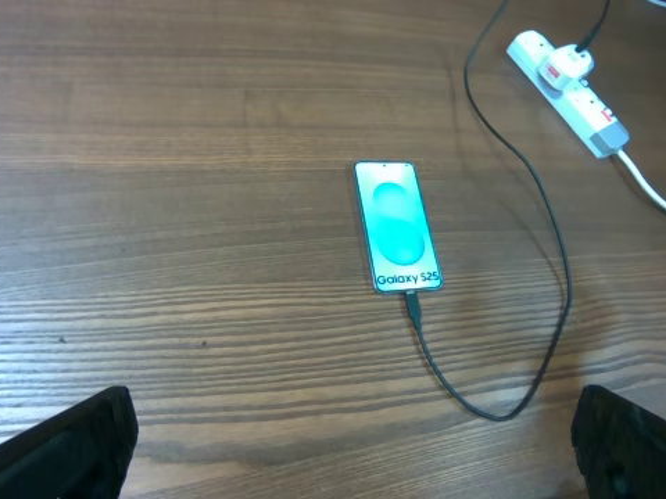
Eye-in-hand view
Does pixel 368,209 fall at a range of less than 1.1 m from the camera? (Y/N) Y
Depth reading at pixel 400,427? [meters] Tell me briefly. The z-distance from the camera to pixel 400,427 is 0.379 m.
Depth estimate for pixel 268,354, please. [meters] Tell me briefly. By my estimate, pixel 268,354 is 0.381 m from the camera.
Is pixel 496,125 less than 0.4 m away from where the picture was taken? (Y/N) N
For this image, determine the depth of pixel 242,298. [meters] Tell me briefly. Measured from the camera, pixel 242,298 is 0.395 m away.
